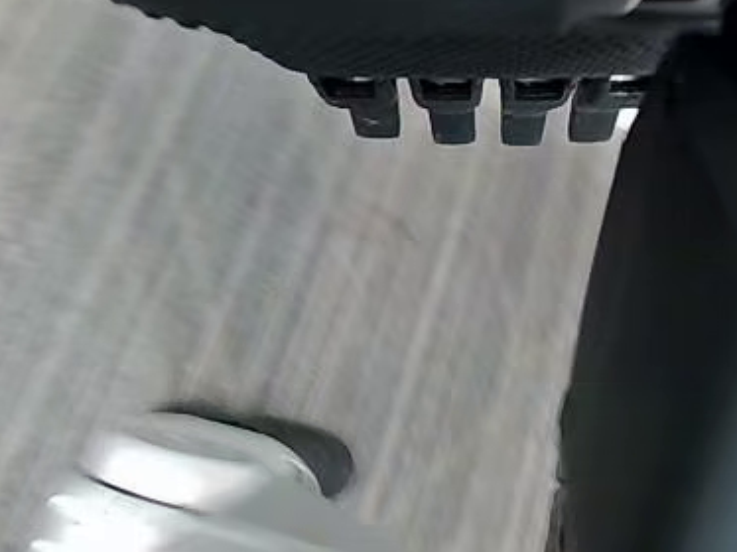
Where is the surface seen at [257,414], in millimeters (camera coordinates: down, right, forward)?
(135, -105, 619)

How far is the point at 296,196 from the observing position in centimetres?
65.0

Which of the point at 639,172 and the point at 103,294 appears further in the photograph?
the point at 103,294

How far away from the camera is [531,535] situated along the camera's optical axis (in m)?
0.671

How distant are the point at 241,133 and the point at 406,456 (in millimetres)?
384

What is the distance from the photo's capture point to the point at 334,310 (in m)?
0.649

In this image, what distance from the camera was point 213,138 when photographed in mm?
636

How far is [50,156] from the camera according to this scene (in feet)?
1.955

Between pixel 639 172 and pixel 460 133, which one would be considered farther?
pixel 460 133

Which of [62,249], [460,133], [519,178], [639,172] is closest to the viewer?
[639,172]

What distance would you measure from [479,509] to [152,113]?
1.764 feet

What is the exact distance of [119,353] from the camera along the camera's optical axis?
592 millimetres

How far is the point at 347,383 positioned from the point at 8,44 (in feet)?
1.475

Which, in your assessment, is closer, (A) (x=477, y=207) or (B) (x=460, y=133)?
(B) (x=460, y=133)

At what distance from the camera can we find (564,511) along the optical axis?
71mm

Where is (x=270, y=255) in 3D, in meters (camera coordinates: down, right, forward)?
(-0.023, -0.098, 0.638)

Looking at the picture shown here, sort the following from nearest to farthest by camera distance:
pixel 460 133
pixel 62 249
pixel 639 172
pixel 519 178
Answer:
1. pixel 639 172
2. pixel 460 133
3. pixel 62 249
4. pixel 519 178

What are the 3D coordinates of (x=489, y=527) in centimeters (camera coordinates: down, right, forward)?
(27.9, 13.6, 65.8)

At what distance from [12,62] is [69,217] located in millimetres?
152

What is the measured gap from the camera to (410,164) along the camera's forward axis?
68.8cm

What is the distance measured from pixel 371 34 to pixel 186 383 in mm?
583

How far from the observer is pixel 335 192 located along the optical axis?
66.1cm

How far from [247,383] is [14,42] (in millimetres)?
382
